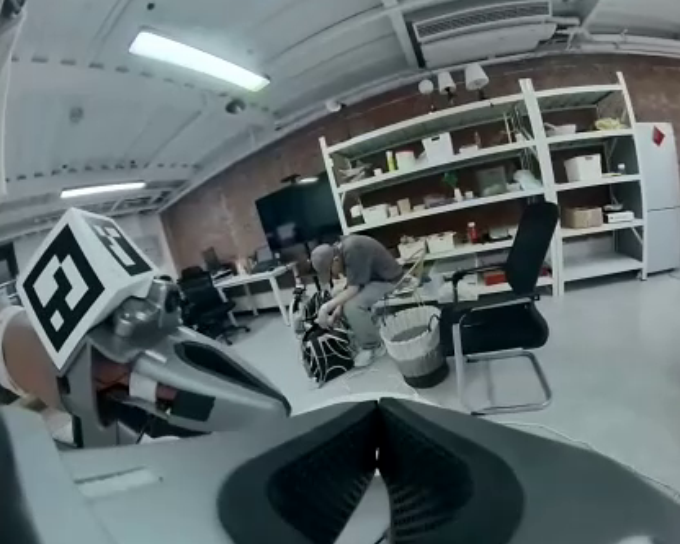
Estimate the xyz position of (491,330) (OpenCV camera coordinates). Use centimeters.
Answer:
(68.4, 27.1, 97.5)

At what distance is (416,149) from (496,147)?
36.67 inches

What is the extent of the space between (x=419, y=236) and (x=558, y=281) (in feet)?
4.93

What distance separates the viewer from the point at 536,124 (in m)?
1.46

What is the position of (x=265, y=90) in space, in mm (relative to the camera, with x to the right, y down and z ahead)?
(-911, -2055, 2481)

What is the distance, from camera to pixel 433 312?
4.910 feet

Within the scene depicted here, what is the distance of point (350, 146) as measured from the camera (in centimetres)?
225.0

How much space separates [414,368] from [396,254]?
58.59 inches

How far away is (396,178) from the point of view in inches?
90.44

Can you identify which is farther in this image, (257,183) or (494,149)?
(257,183)

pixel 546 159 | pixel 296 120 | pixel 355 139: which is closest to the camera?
pixel 546 159

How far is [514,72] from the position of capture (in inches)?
69.61

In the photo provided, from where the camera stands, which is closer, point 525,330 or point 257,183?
point 525,330

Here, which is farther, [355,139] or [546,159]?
[355,139]

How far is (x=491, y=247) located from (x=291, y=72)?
2.70 m

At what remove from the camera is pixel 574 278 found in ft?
5.26

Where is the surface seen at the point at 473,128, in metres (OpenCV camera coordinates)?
(1.325, -1.519, 2.117)

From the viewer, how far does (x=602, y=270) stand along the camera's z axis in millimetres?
1469

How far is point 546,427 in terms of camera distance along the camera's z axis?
747 millimetres

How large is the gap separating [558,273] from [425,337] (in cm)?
154.3

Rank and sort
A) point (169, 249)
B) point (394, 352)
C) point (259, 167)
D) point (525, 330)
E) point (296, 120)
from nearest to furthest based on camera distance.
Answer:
point (525, 330) < point (394, 352) < point (296, 120) < point (259, 167) < point (169, 249)

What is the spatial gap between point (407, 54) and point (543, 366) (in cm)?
295.2

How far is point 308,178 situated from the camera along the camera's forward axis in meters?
2.78
